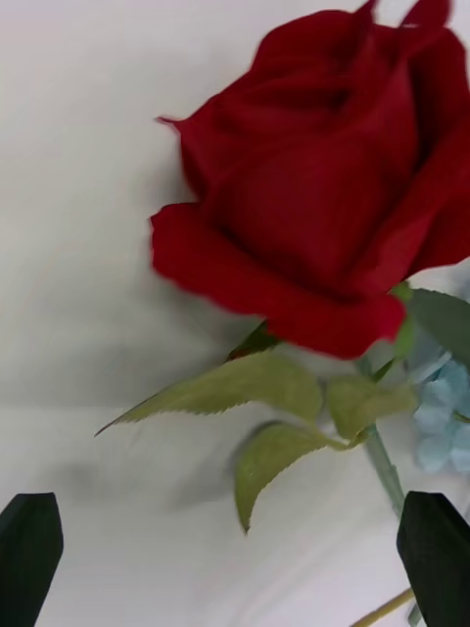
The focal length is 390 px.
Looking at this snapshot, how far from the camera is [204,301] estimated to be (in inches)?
5.26

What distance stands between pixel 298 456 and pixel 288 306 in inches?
2.85

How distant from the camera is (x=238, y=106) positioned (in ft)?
0.389

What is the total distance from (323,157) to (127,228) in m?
0.071

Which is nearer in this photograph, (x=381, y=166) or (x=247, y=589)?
(x=381, y=166)

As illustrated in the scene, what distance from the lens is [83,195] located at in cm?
10.9

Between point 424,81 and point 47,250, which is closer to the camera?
point 47,250

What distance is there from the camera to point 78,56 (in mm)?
99

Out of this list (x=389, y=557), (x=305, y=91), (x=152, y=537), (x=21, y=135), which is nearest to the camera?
(x=21, y=135)

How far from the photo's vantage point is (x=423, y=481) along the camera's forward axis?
0.713 ft

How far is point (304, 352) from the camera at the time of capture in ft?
0.515

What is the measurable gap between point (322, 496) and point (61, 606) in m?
0.121

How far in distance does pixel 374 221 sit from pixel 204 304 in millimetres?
73

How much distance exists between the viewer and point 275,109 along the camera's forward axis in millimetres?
124

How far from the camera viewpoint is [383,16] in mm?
126

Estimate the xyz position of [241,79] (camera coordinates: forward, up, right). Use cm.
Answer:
(11.7, 7.2, 0.3)

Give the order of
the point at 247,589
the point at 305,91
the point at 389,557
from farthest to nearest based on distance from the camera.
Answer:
the point at 389,557 > the point at 247,589 > the point at 305,91

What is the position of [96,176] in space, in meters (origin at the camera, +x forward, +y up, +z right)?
(0.109, 0.039, -0.039)

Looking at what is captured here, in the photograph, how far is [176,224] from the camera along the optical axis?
122 mm

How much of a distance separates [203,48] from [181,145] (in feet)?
0.089

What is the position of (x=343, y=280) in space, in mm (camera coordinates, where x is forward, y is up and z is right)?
(146, 13, 42)

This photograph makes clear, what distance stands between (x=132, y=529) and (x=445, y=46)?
0.216 metres

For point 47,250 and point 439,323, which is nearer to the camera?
point 47,250
